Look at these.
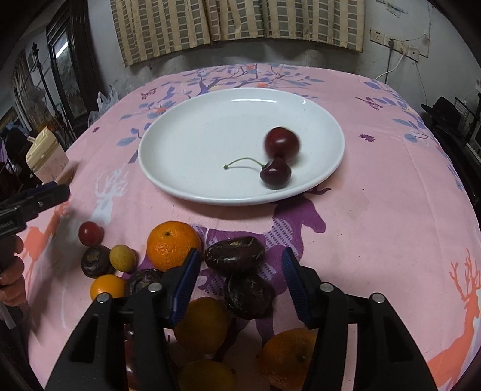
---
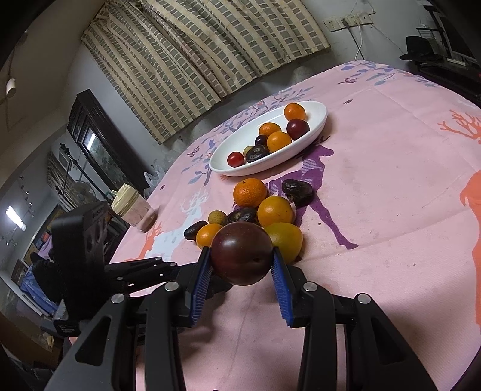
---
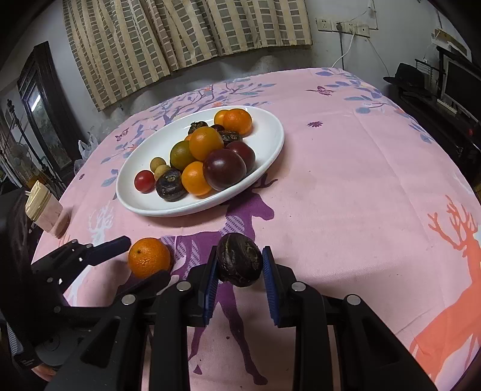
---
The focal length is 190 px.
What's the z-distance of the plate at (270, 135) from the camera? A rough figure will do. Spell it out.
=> twenty-four centimetres
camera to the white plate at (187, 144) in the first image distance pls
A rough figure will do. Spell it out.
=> twenty-four centimetres
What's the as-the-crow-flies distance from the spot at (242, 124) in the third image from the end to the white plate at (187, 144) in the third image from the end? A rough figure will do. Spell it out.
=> nine centimetres
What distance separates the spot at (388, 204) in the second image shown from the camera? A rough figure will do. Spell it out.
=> thirteen centimetres
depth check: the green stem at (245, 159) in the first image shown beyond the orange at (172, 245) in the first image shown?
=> yes
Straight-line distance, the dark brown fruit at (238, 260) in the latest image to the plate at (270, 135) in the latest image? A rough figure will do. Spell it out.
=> twenty centimetres
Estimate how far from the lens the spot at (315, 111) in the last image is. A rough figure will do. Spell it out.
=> twenty-nine centimetres
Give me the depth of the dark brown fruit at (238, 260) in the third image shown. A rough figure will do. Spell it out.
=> ten centimetres
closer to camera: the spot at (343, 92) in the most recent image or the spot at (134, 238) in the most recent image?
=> the spot at (134, 238) in the most recent image
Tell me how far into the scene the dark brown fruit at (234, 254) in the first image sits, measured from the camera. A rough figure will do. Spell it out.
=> twelve centimetres
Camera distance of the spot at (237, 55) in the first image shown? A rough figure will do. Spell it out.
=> seventy-nine centimetres
